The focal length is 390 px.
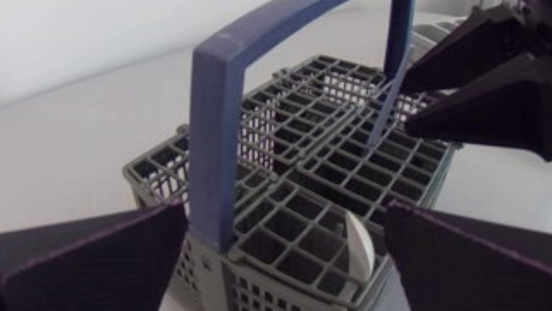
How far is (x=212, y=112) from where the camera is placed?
0.134 m

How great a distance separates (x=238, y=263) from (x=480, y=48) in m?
0.196

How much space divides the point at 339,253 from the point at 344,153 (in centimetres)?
7.7

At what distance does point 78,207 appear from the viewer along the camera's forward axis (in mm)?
340

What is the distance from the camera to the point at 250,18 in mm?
144

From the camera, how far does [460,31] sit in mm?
226

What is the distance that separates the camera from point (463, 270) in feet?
0.228

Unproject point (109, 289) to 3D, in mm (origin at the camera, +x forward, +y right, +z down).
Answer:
(67, -32, 26)

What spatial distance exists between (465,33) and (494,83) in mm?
66

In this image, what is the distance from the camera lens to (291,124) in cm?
25.5

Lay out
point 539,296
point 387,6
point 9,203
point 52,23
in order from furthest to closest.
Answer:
1. point 387,6
2. point 52,23
3. point 9,203
4. point 539,296

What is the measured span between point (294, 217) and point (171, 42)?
0.539 m

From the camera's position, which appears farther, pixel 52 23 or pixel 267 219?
pixel 52 23

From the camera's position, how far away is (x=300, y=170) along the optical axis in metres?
0.214

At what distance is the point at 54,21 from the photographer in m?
0.480

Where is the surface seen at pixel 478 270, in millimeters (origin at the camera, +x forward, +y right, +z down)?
(64, 38, 23)

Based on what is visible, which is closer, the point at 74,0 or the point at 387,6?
the point at 74,0

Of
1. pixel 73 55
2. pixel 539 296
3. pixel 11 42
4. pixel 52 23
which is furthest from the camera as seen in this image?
pixel 73 55

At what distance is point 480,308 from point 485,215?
33.3 centimetres

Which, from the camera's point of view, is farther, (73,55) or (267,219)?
(73,55)

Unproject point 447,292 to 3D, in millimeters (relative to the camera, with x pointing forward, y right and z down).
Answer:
(75, 37, 31)

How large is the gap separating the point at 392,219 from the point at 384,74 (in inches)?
9.22

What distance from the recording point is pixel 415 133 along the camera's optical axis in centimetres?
20.1
